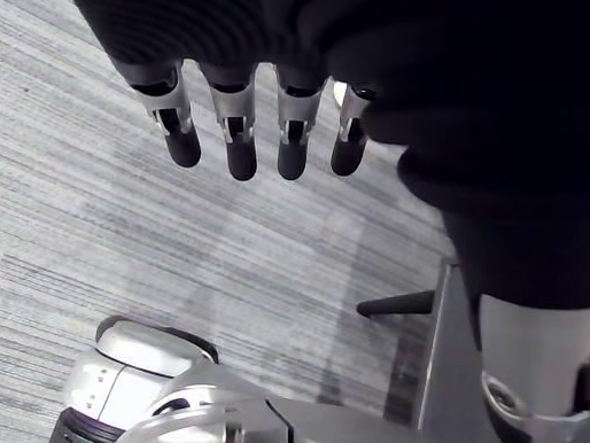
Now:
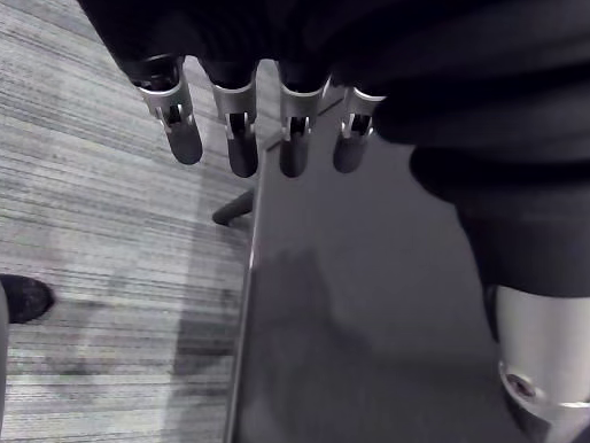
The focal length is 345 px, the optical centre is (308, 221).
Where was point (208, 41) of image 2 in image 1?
on the gripper
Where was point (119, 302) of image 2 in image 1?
[268, 375]
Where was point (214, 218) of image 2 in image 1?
[358, 309]
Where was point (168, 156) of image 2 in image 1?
[326, 247]
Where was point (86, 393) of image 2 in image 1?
out of view
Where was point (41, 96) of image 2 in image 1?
[243, 189]
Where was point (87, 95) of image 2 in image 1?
[275, 190]
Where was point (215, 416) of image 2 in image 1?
out of view
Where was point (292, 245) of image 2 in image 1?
hidden
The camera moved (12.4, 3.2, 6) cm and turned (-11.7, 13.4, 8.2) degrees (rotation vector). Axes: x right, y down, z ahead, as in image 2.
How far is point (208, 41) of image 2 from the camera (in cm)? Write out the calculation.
Same point in image 1: it moves with the camera, so can't triangulate
Depth ≈ 7.1 cm
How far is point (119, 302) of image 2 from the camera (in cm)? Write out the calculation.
Same point in image 1: (268, 375)
Lens distortion: small
With the camera's turn undone = (268, 375) rotated by (11.7, -13.4, -8.2) degrees = (206, 311)
Parallax in x = 206 - 119 = 87 px
Pixels from centre = 206 - 308 = -102 px
Depth = (focal length × move right - pixels from centre × move ahead) / parallax = (345 × 12.4 - (-102) × 6) / 87 = (4278 - (-612)) / 87 = 4890 / 87 = 56.2 cm
